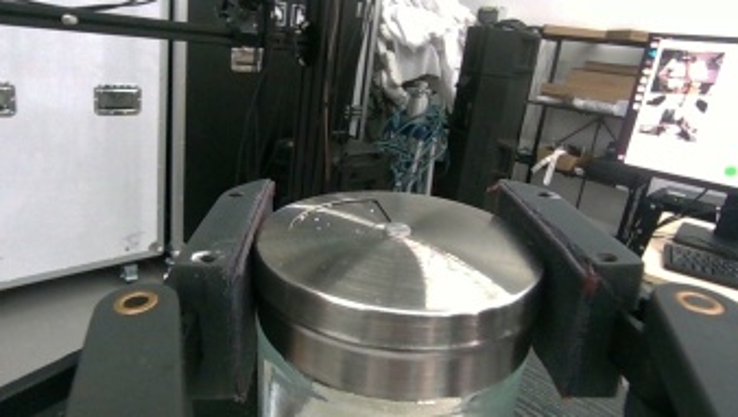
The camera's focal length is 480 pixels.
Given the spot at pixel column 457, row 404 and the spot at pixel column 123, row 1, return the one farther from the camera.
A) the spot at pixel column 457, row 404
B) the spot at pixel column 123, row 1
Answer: B
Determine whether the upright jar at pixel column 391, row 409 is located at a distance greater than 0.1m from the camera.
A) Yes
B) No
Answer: B
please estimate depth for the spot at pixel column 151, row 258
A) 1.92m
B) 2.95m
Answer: A
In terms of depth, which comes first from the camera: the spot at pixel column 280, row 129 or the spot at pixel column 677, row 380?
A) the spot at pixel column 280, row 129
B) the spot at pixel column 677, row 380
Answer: B
